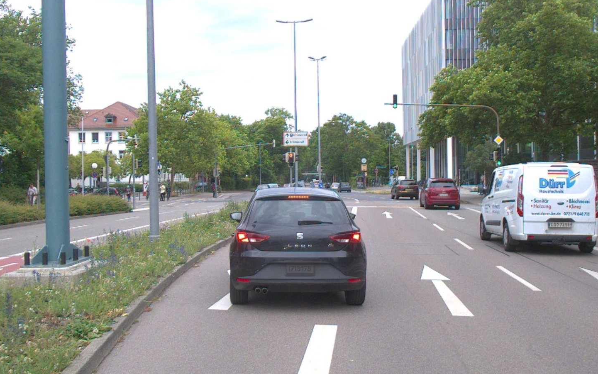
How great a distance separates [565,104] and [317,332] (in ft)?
137

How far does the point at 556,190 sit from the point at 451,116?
32.2 m

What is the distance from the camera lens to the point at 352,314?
314 inches

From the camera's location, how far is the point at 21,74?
3859 centimetres

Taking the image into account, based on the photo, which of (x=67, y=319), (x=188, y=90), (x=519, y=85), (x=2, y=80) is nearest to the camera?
(x=67, y=319)

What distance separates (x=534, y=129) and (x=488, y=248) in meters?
38.7

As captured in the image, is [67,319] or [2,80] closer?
[67,319]

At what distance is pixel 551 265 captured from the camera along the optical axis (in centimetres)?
1306

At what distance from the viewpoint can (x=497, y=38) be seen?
52.6 metres

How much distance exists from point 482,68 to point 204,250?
37.4 metres

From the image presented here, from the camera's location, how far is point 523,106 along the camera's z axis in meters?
43.3

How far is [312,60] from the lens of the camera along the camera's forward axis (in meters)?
73.9

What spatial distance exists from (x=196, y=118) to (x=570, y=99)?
43152mm

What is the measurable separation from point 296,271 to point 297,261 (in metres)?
0.15

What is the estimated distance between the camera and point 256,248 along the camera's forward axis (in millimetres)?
7513

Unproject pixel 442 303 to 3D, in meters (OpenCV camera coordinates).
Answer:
(1.89, 1.46, 8.84)

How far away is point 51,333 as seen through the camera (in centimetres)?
573

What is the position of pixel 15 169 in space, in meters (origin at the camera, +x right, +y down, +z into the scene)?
(-18.17, -1.10, 42.86)

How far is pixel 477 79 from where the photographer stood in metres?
45.2

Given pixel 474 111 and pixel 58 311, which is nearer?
pixel 58 311

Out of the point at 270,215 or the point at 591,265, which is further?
the point at 591,265

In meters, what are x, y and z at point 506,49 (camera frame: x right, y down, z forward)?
(14.41, -9.11, 46.72)

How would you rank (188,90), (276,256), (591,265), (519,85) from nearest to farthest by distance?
1. (276,256)
2. (591,265)
3. (519,85)
4. (188,90)
